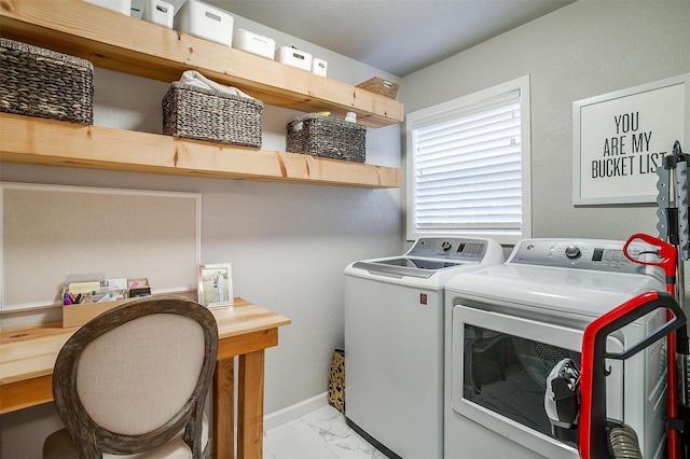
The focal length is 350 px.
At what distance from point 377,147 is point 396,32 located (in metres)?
0.82

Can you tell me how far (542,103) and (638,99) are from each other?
46 cm

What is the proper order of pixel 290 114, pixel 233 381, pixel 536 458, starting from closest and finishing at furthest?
pixel 536 458
pixel 233 381
pixel 290 114

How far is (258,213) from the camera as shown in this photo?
7.02 feet

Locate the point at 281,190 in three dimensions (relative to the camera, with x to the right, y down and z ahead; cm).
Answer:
(-41, -25, 224)

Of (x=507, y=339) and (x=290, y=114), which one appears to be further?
(x=290, y=114)

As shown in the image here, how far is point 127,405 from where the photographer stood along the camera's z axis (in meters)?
1.08

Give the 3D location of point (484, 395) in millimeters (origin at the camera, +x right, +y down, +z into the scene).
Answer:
(600, 716, 1493)

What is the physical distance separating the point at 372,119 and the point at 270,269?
1233mm

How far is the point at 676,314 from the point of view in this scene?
768 mm

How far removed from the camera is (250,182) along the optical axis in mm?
2098

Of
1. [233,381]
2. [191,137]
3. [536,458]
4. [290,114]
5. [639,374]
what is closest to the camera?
[639,374]

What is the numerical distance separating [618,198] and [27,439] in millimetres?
2938

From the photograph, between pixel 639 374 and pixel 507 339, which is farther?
pixel 507 339

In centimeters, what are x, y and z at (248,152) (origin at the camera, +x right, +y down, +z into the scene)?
(-48, -38, 171)

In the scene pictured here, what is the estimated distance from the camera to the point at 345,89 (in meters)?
2.08

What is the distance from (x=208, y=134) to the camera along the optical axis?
5.18ft

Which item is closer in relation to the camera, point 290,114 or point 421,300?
point 421,300

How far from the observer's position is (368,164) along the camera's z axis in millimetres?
2459

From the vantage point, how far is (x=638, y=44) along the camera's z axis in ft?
5.63

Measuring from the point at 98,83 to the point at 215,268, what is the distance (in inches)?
40.6

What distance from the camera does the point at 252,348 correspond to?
5.04 ft

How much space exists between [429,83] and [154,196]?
2.11 meters
